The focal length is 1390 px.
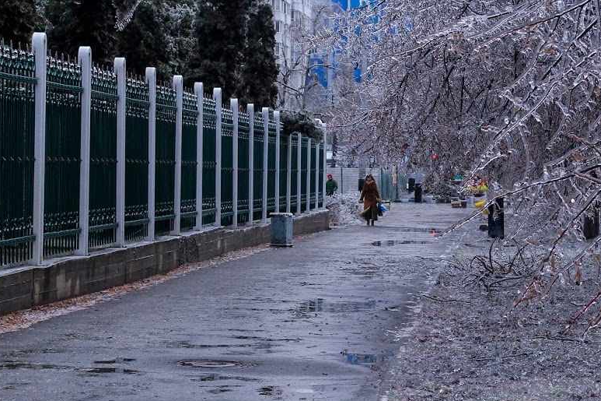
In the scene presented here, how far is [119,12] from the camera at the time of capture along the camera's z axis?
2875cm

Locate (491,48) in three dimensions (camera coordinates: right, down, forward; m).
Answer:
(1.86, -1.48, 13.47)

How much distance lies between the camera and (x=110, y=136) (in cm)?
1821

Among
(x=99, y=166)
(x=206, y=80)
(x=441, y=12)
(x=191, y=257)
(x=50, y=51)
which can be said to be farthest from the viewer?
(x=206, y=80)

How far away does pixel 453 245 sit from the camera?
31571 mm

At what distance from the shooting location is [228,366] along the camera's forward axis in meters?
10.8

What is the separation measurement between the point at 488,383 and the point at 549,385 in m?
0.49

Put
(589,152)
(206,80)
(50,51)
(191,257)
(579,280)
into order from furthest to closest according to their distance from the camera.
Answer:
(206,80), (50,51), (191,257), (589,152), (579,280)

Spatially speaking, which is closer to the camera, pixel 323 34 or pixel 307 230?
pixel 323 34

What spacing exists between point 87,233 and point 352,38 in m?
3.95

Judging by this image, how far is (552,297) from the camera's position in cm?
1650

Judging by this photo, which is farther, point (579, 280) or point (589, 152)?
point (589, 152)

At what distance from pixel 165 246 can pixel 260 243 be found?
9.69 metres

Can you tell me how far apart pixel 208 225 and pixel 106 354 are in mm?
13961

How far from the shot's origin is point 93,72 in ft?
56.8

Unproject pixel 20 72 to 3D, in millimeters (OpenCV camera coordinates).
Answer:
(-2824, -1292, 14324)

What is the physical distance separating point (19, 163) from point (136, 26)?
17.9m

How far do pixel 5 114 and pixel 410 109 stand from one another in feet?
14.7

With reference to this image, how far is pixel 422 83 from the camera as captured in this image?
14918 mm

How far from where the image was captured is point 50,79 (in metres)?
15.3

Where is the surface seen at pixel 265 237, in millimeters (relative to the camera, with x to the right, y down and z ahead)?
(-769, 826, 31045)

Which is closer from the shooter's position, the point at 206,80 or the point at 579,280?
the point at 579,280

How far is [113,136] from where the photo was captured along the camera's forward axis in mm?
18368
